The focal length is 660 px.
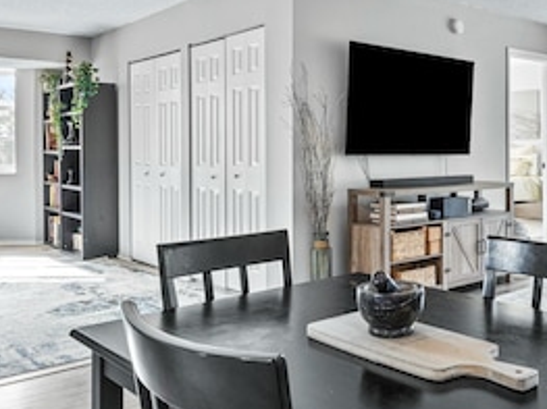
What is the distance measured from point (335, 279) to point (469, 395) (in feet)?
3.40

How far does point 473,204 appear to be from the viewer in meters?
5.40

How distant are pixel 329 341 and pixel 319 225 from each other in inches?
126

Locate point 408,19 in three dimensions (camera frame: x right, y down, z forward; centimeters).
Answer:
(111, -153, 525)

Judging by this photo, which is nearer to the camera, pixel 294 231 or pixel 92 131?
pixel 294 231

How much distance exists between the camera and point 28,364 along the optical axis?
404cm

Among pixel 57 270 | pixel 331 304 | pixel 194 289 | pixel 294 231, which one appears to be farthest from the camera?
pixel 57 270

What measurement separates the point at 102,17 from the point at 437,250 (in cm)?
412

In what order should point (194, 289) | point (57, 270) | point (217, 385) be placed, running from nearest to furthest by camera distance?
1. point (217, 385)
2. point (194, 289)
3. point (57, 270)

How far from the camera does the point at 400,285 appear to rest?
5.14ft

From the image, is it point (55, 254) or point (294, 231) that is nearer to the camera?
point (294, 231)

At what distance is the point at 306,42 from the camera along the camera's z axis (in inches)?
185

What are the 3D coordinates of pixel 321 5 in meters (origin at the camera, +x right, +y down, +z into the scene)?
(0.35, -1.46, 4.74)

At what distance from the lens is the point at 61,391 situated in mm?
3594

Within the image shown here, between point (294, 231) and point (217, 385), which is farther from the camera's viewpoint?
point (294, 231)

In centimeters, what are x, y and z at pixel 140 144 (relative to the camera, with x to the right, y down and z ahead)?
(-128, -63, 704)

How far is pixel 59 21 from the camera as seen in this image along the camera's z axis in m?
7.17

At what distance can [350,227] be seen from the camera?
4.96m

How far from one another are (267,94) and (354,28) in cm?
84

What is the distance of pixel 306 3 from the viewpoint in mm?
4654

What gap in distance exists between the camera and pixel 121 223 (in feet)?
24.7

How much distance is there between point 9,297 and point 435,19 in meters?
4.03

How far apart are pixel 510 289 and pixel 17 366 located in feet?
11.2
